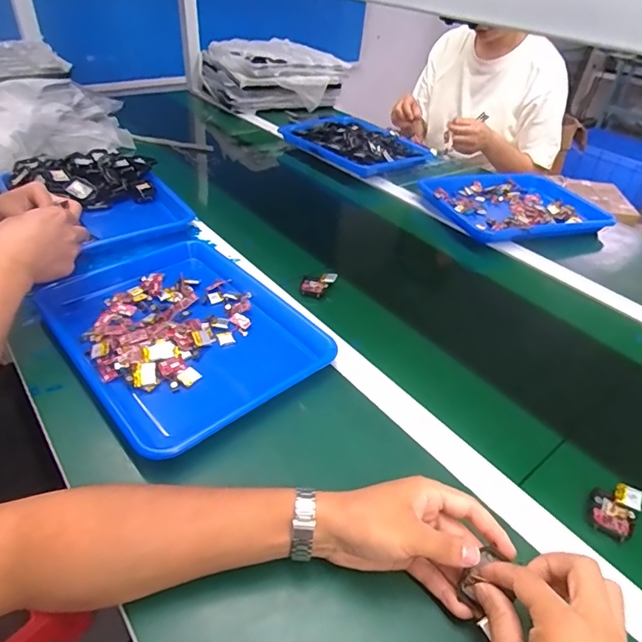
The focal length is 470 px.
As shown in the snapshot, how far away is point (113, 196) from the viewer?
0.81 metres

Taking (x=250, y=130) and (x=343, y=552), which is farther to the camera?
(x=250, y=130)

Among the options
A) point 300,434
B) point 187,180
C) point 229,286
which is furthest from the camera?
point 187,180

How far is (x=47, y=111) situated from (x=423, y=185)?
0.73m

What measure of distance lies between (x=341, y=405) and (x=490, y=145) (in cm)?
83.7

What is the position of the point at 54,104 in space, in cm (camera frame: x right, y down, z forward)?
(-50.6, -41.2, 88.7)

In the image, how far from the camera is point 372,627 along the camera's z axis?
0.35 m

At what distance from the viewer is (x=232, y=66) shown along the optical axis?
1255 mm

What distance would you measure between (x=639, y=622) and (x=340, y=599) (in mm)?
232

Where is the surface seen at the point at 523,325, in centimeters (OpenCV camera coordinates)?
(64.6, 1.3, 148.8)

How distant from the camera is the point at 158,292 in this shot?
617mm

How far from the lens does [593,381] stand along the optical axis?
1.42m

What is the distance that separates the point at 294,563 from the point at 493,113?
3.740 ft

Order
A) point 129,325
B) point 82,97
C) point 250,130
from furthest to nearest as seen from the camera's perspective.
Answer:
point 250,130, point 82,97, point 129,325

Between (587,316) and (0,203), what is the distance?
83.8 centimetres

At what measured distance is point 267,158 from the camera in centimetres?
139.5

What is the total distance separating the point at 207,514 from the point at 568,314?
620 millimetres

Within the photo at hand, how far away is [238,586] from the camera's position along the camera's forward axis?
0.36 meters

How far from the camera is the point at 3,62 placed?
0.87m

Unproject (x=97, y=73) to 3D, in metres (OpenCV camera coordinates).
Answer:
(-0.832, -0.919, 1.736)

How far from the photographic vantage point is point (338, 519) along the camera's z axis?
0.35 meters

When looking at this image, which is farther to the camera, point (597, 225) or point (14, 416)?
point (597, 225)

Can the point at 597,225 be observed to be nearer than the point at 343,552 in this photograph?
No
